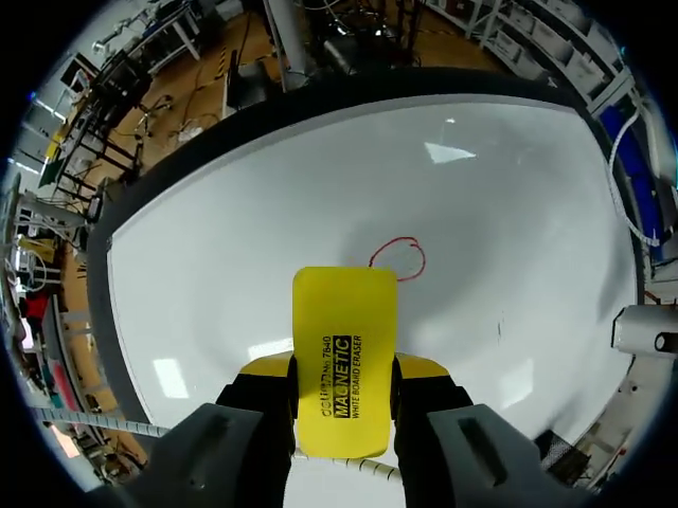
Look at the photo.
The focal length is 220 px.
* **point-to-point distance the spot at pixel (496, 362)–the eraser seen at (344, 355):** 16 cm
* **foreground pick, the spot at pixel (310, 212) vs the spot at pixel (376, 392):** the spot at pixel (376, 392)
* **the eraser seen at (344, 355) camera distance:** 9 cm
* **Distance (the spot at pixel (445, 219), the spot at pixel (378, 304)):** 11 cm
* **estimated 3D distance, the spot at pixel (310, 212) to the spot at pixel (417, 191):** 9 cm
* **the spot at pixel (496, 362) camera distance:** 15 cm
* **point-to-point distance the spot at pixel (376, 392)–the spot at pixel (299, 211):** 14 cm
